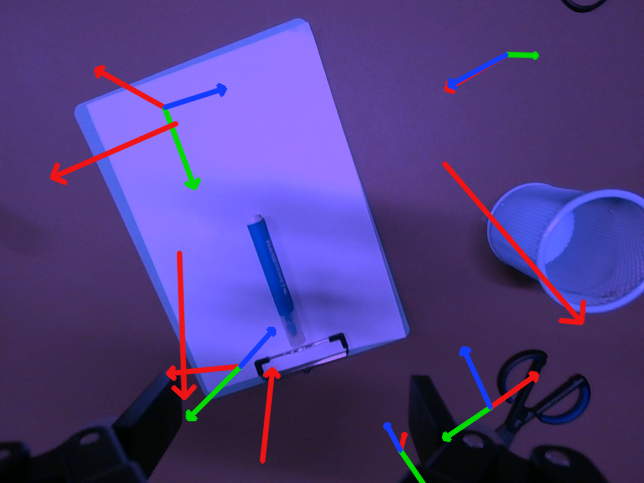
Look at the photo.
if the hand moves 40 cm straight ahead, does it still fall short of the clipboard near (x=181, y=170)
no
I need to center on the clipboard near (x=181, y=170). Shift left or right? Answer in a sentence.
To bring the tool in line with the clipboard near (x=181, y=170), nudge it left.
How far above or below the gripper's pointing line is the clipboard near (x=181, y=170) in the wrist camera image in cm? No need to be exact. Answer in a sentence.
In the gripper's frame, the clipboard near (x=181, y=170) sits relative to its pointing line, up or down, at 10 cm up.
